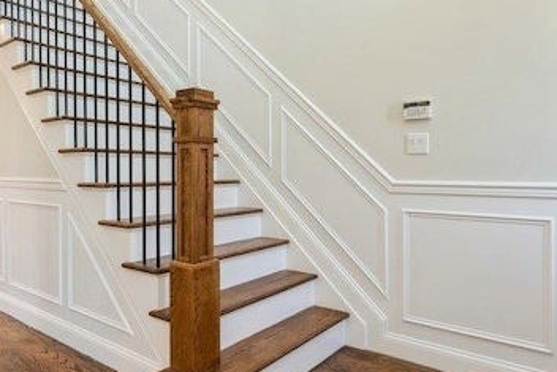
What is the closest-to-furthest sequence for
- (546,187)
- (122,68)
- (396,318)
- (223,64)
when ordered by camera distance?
1. (546,187)
2. (396,318)
3. (223,64)
4. (122,68)

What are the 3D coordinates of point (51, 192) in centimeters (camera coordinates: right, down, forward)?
(-140, 3, 274)

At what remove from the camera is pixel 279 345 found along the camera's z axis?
7.18ft

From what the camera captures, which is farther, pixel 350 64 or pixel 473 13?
pixel 350 64

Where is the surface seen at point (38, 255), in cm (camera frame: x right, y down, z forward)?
(-155, 44, 288)

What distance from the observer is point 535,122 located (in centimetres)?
211

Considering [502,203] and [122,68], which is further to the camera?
[122,68]

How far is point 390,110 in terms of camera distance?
2496mm

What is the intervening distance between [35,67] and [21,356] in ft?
5.70

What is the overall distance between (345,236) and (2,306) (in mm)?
2518

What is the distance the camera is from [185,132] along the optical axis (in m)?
1.82

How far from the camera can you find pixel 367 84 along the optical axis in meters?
2.56

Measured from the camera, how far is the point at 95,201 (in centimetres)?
239

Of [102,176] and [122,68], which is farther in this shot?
[122,68]

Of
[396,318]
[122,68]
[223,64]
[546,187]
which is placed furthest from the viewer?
[122,68]

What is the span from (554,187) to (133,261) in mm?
1985

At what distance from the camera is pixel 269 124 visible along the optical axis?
2.98 m

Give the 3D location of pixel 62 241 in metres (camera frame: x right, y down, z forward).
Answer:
(-1.29, 0.32, 2.66)

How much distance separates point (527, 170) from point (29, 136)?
292cm

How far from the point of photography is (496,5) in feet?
7.12

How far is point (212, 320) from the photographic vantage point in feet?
6.27

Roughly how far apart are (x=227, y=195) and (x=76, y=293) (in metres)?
1.09

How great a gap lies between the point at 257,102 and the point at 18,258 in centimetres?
196
